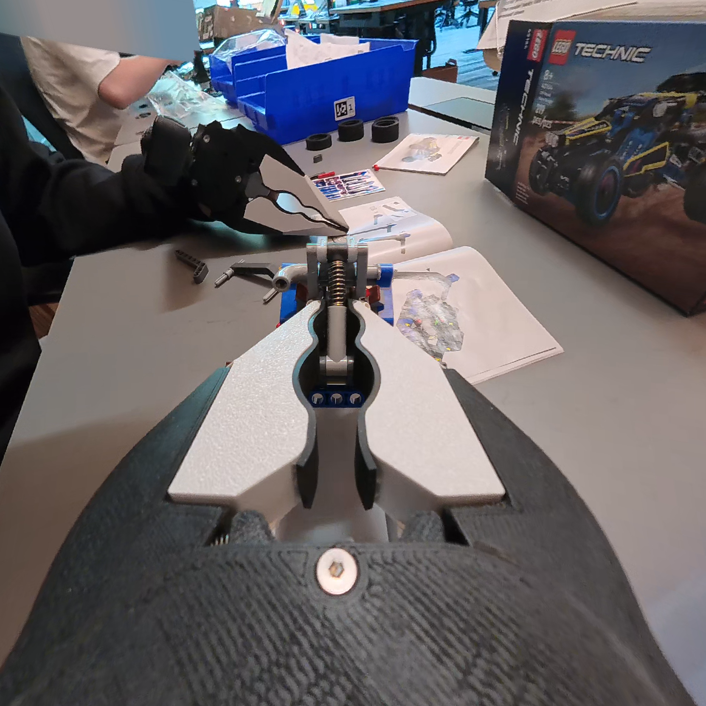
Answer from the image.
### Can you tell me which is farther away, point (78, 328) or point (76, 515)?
Point (78, 328), I'd say.

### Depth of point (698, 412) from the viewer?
Somewhere near 189mm.

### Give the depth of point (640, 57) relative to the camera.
Point (640, 57) sits about 207mm away.

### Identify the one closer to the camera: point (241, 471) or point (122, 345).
It looks like point (241, 471) is nearer.

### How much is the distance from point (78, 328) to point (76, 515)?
175mm or so.

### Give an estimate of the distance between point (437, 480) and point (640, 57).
About 294mm apart.

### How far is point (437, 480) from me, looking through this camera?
About 69mm from the camera.

